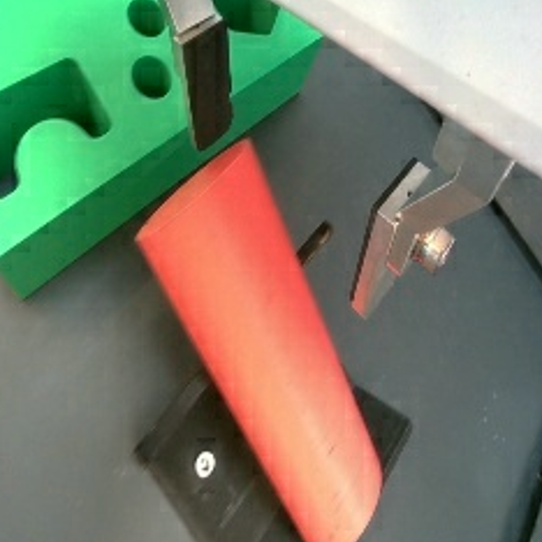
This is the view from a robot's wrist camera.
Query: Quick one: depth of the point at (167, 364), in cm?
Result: That's 21.5 cm.
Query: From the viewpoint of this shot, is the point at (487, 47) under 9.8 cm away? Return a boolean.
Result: true
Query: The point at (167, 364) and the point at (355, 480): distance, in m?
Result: Looks like 0.115 m.
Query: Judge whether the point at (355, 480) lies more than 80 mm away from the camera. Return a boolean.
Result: true
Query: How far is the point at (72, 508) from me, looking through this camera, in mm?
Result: The camera is 183 mm from the point at (72, 508).
